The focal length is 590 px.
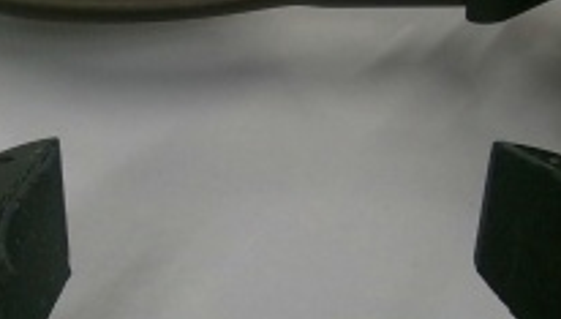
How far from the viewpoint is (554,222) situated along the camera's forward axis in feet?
0.290

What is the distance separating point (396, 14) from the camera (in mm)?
282

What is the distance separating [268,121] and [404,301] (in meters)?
0.075

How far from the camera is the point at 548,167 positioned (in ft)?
0.297

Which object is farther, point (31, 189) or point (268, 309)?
point (268, 309)

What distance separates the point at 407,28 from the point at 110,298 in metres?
0.192

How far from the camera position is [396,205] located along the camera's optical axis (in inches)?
8.55

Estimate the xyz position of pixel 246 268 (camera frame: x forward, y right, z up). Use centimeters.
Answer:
(17.3, -1.0, -3.2)

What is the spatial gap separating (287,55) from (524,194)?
0.147m

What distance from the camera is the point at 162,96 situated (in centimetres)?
19.0

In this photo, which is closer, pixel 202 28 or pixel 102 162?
pixel 102 162

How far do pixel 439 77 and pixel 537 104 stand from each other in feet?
0.194

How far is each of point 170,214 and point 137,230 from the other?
0.012 m

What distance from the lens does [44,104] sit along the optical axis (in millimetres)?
167

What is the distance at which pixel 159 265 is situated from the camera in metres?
0.159

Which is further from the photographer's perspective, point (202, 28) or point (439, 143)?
point (439, 143)

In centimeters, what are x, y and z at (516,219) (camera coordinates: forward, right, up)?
(9.5, 3.6, -0.9)

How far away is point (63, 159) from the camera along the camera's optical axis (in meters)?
0.161

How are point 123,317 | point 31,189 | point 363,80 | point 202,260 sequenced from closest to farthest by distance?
point 31,189 → point 123,317 → point 202,260 → point 363,80

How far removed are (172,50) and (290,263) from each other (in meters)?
0.083

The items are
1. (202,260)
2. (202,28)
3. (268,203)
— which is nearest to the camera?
(202,260)

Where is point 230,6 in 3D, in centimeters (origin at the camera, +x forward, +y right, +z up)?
(20.3, -1.8, 5.2)

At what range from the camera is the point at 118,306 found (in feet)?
0.484
